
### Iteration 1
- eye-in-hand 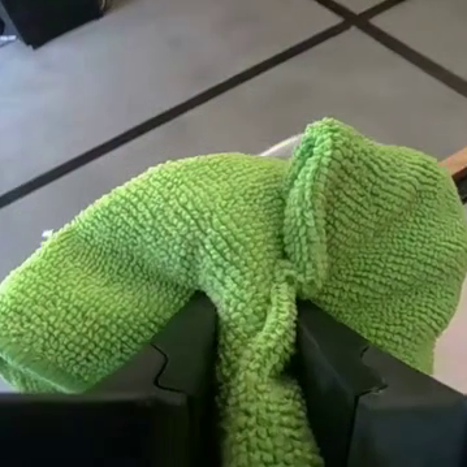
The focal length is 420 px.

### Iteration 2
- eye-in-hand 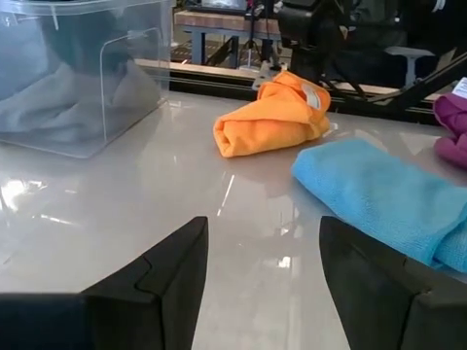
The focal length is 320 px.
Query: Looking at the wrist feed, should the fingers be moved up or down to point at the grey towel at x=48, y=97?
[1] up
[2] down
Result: 1
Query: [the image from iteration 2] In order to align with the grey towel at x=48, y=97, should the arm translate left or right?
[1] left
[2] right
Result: 1
